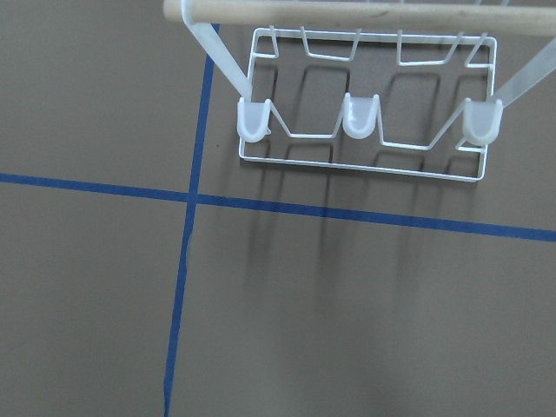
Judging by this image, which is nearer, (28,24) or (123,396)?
(123,396)

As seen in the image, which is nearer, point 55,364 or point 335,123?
point 335,123

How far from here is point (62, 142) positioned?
44.6 cm

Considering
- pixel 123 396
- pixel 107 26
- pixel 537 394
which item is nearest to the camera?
pixel 537 394

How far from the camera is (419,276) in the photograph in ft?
1.23

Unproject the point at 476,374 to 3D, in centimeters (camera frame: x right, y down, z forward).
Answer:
(17.8, 15.1, 36.1)

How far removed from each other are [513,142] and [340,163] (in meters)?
0.16

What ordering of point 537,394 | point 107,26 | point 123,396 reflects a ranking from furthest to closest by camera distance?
point 107,26, point 123,396, point 537,394

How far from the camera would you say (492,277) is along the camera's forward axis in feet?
1.19

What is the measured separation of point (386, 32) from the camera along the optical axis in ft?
1.27

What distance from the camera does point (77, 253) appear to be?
1.429 ft

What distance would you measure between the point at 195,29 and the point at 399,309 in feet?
0.96

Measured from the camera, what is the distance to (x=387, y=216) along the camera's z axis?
382mm

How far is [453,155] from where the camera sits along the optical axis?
37.2cm

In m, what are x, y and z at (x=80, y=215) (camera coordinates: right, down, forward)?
(-0.216, 0.008, 0.437)

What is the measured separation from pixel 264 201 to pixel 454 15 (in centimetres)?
24.0

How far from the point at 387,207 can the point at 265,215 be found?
118 millimetres

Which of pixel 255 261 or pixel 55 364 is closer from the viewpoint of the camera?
pixel 255 261

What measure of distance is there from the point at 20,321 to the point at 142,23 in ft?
1.16

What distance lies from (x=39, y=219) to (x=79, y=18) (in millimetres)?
230

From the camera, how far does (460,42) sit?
37.4 centimetres

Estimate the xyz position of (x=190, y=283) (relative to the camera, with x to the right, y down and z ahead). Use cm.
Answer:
(-9.1, 7.8, 41.2)

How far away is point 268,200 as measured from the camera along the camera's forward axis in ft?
1.32
